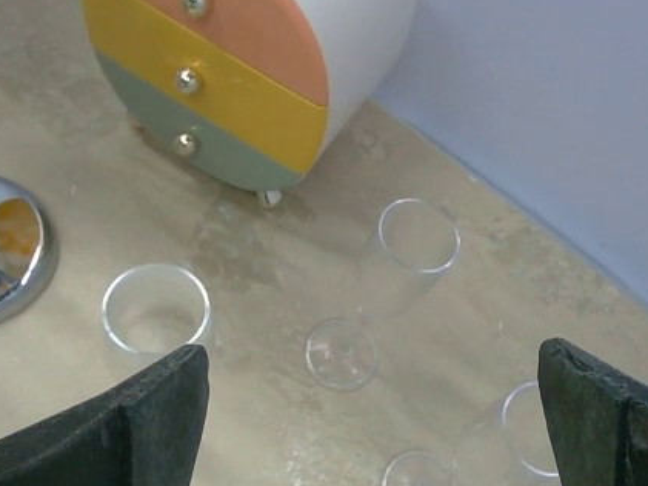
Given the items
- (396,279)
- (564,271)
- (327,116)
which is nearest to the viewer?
(396,279)

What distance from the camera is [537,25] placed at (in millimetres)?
576

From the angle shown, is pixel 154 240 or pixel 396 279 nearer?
pixel 396 279

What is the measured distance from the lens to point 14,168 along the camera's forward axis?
0.581m

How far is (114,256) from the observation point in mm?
555

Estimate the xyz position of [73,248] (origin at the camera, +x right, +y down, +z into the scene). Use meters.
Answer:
(-0.221, 0.006, 0.551)

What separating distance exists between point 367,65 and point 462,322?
0.263 meters

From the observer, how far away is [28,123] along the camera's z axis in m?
0.609

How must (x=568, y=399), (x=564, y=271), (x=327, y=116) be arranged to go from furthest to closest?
(x=564, y=271)
(x=327, y=116)
(x=568, y=399)

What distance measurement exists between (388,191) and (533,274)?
18.3 cm

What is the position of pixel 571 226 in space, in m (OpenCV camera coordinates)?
(0.288, -0.019, 0.684)

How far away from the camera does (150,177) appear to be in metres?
0.607

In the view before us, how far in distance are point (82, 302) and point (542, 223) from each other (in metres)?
0.492

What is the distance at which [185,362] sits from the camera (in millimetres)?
136

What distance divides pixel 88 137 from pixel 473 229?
406 mm

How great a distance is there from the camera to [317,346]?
1.804ft

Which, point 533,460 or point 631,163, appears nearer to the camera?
point 533,460

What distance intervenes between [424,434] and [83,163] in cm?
40.8

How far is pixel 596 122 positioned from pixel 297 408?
40.5 centimetres

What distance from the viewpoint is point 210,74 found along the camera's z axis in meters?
0.489

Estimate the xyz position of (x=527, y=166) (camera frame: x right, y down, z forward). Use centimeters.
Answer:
(23.1, -8.6, 67.7)

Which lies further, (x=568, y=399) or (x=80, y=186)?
(x=80, y=186)

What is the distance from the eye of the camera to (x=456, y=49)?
645 mm
